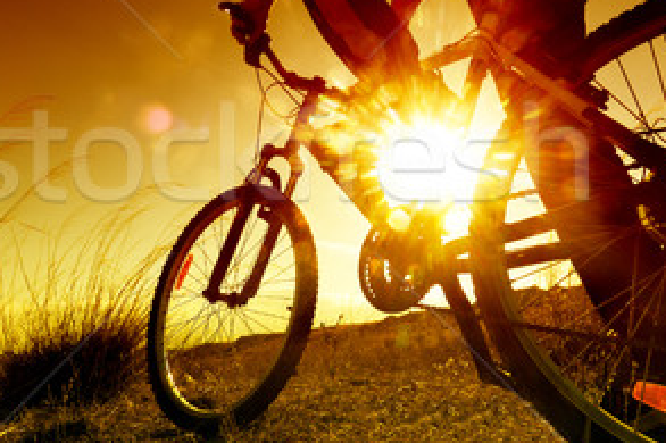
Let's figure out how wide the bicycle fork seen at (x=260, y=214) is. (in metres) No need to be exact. 0.12 m
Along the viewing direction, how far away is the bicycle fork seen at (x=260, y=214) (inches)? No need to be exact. 70 in
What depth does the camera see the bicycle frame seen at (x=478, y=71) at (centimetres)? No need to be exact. 126 cm
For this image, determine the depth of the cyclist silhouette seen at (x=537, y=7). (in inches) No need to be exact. 50 in
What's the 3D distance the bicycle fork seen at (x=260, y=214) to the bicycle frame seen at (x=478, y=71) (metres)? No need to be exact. 0.72 m
